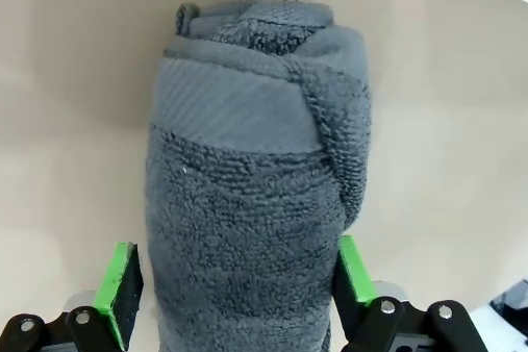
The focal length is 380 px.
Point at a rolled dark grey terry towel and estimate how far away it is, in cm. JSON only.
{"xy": [254, 205], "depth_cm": 11.3}
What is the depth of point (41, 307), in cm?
16.9
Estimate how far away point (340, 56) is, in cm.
10.8
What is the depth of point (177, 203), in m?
0.119
